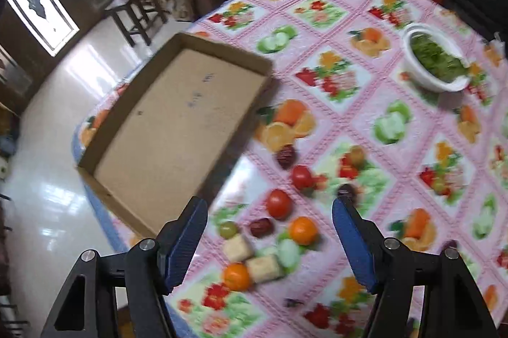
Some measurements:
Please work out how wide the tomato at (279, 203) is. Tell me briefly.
Around 3.9 cm, I'd say.
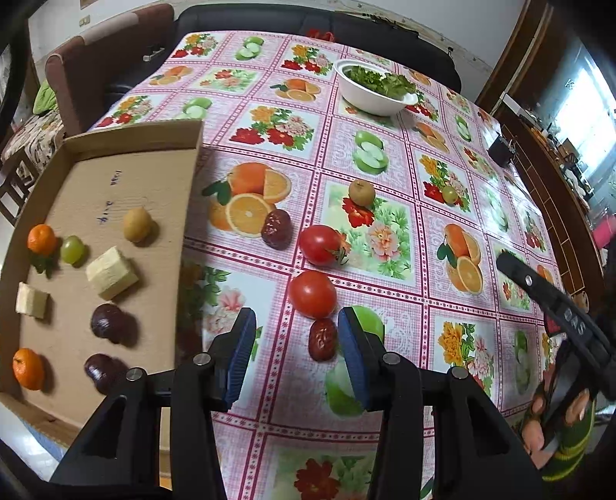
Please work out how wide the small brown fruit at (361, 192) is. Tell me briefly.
Around 2.7 cm, I'd say.
